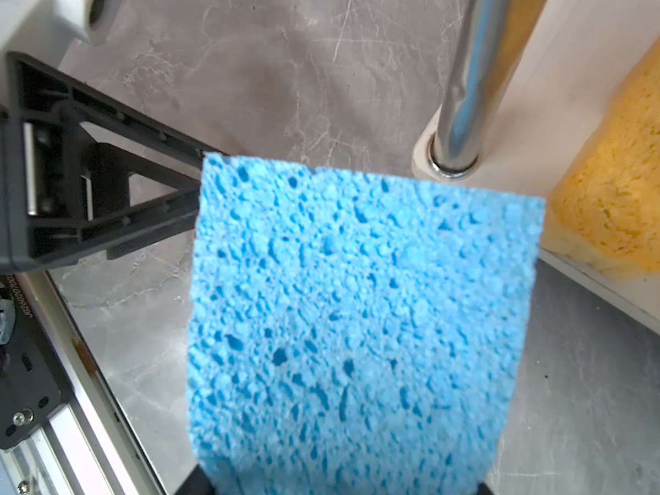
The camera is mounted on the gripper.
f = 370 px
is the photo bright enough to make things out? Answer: yes, it's well lit and easy to see.
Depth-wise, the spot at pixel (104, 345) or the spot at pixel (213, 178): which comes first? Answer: spot at pixel (213, 178)
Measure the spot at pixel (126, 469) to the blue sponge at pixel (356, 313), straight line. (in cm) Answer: 30.5
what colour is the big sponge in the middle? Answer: light blue
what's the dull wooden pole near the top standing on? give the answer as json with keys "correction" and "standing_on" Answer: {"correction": "the pole is shiny metal, not dull wood", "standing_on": "a pale, flat base"}
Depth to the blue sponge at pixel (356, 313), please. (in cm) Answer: 8.0
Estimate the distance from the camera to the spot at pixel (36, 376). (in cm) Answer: 30.4
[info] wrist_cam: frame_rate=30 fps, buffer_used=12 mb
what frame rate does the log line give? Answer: the log line gives a frame rate of 30 fps.
